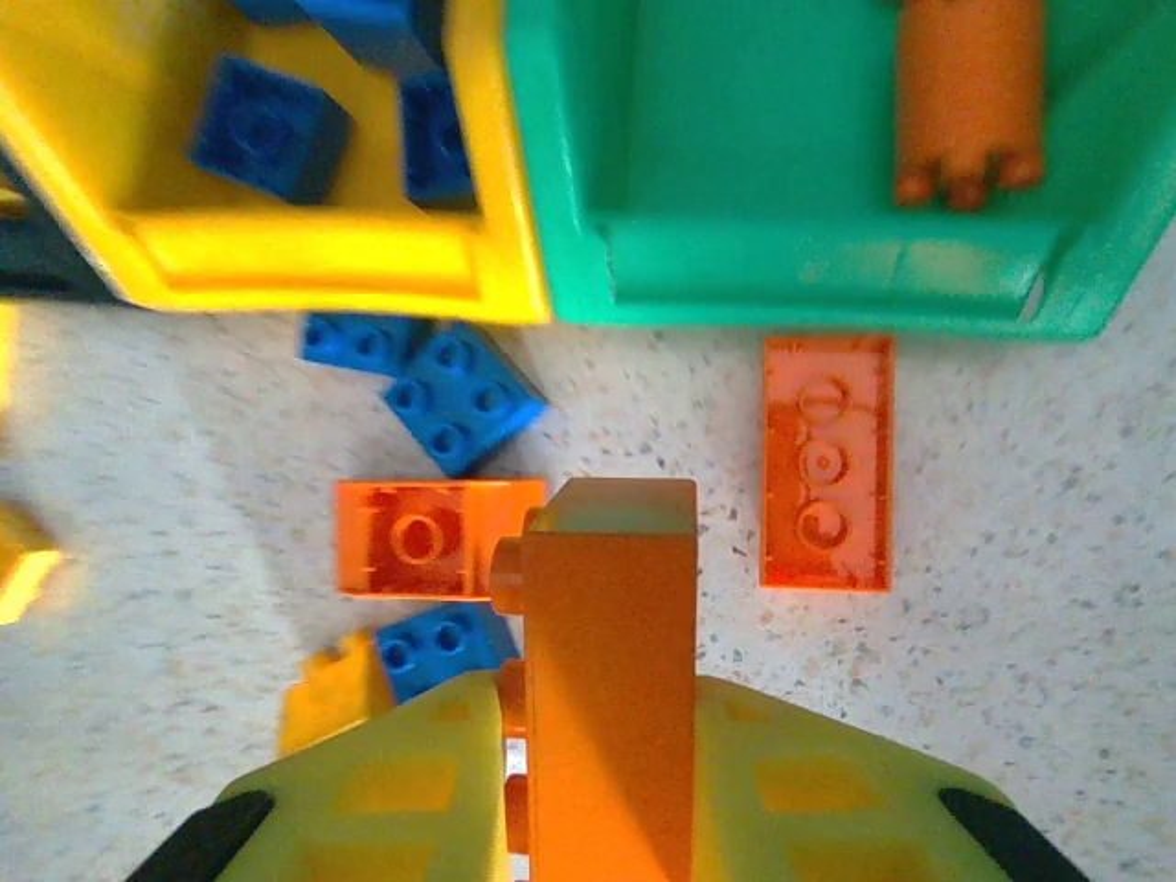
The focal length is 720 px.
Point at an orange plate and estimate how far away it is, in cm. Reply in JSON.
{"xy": [829, 460], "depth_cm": 18.3}
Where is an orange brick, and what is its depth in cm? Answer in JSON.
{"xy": [412, 537], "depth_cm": 19.5}
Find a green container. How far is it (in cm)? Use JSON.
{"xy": [789, 276], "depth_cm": 15.6}
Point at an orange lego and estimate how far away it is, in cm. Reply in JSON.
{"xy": [969, 92], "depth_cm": 15.4}
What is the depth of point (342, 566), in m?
0.200
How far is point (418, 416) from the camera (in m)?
0.193
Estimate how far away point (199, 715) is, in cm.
23.2
